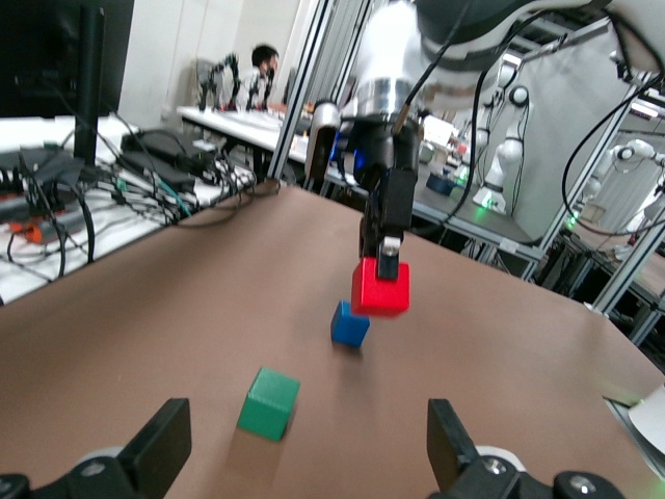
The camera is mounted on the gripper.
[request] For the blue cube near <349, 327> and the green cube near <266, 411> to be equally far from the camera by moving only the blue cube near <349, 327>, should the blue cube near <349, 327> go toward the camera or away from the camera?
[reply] Toward the camera
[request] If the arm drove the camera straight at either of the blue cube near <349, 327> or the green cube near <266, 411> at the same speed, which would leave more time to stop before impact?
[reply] The blue cube
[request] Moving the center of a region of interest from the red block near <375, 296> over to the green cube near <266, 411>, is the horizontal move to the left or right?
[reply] Left
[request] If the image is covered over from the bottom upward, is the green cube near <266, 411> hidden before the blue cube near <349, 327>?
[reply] Yes
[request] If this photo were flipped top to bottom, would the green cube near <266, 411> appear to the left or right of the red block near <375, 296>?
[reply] Left
